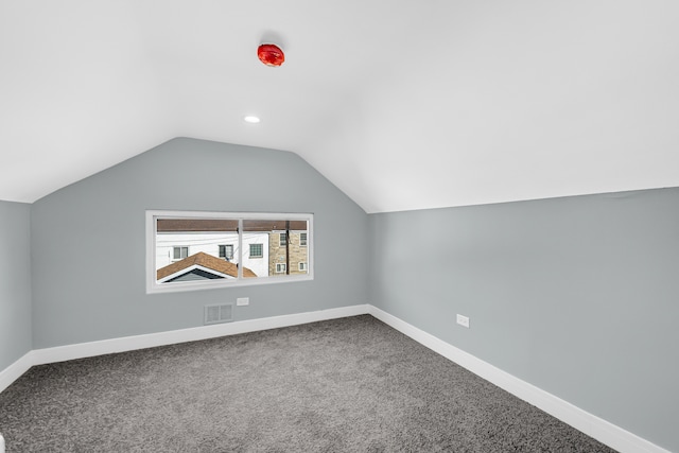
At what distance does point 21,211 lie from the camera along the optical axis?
273 centimetres

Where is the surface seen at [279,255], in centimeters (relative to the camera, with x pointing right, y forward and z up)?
(-83, 414, -40)

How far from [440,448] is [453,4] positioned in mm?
2370

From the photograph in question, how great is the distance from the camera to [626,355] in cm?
177

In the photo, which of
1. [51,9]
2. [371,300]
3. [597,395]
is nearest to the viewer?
[51,9]

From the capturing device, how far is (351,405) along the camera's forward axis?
2248mm

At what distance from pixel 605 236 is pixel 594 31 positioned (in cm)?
127

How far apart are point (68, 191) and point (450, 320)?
4070 mm

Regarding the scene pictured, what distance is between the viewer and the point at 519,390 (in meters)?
2.34

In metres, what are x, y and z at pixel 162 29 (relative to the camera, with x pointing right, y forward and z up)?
(-0.90, 1.51, 1.00)

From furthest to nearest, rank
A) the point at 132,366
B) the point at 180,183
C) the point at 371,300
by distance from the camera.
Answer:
the point at 371,300
the point at 180,183
the point at 132,366

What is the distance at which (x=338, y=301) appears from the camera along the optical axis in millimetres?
4293

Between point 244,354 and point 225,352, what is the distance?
0.75 ft

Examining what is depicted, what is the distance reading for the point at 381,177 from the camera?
10.8ft

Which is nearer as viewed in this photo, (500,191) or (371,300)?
(500,191)

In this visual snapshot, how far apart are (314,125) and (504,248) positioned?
2.07 meters

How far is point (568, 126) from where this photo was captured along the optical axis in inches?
63.5

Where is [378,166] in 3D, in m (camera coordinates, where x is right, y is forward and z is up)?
(0.40, 3.11, 0.63)

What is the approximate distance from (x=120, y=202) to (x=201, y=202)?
30.8 inches

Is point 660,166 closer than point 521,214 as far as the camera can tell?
Yes

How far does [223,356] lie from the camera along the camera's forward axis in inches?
121

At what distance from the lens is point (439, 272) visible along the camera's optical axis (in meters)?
3.18

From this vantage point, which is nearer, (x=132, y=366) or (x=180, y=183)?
(x=132, y=366)
